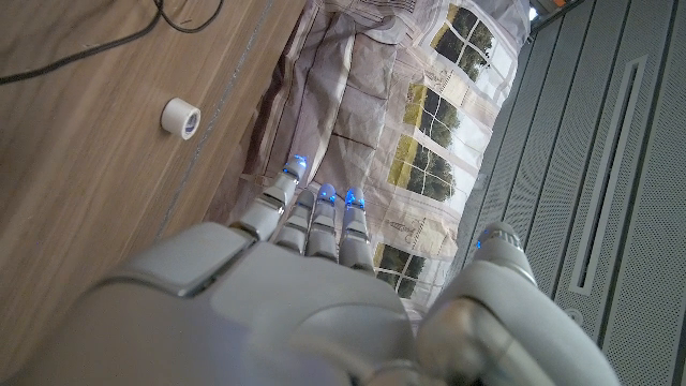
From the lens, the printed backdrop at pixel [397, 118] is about 77.9 centimetres away.
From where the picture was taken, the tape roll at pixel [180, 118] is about 29.0 centimetres away.
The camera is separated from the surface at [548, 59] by 183.1 centimetres.
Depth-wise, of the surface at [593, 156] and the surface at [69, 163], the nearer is the surface at [69, 163].
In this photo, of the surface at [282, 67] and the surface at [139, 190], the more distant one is the surface at [282, 67].
